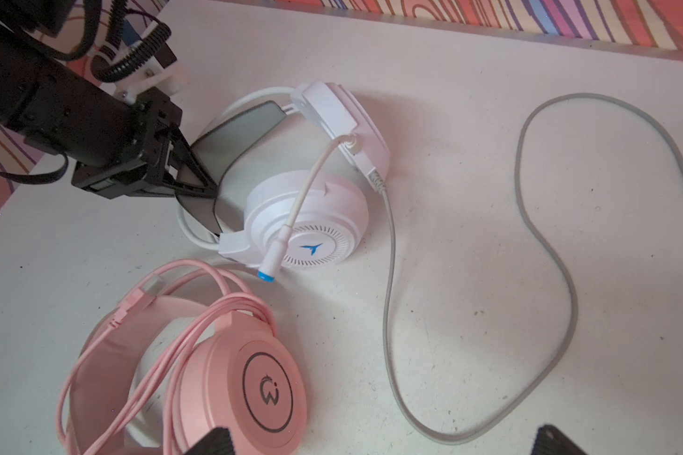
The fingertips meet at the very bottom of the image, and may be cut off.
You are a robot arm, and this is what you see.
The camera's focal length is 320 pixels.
- the pink headphones seen at 236,385 fingertip range: 13.8 cm.
- required lateral move for the white headphones seen at 305,209: Left.
